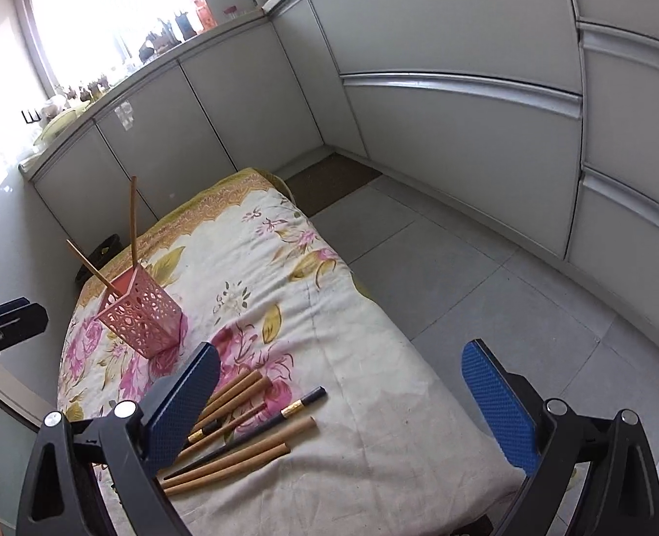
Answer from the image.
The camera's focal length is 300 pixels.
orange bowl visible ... No.
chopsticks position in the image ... (245, 432)
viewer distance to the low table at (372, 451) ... 0.185 meters.
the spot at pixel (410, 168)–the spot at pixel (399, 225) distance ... 0.168 meters.
